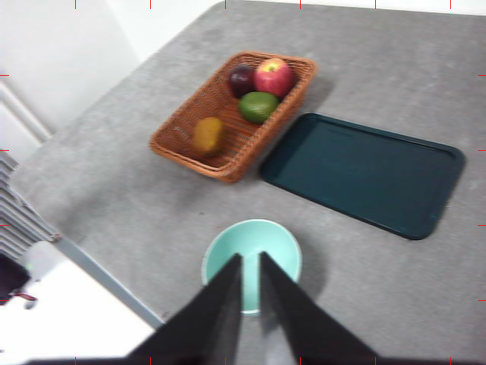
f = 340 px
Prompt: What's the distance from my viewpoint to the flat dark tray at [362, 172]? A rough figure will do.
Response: 51 cm.

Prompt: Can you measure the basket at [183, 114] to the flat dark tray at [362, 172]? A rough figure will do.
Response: 33 cm.

